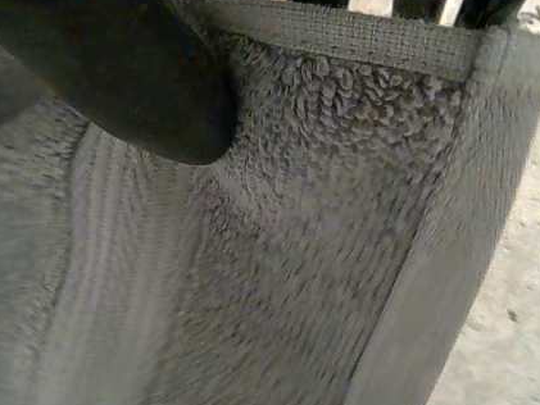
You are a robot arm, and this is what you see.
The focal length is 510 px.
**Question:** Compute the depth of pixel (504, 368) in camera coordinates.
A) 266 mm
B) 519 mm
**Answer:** B) 519 mm

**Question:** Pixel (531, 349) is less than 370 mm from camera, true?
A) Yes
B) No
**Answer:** B) No

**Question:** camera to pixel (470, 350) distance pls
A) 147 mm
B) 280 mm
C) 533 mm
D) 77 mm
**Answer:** C) 533 mm

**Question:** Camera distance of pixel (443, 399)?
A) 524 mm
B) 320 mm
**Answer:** A) 524 mm

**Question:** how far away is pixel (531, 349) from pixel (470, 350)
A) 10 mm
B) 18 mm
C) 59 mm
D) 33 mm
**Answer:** C) 59 mm

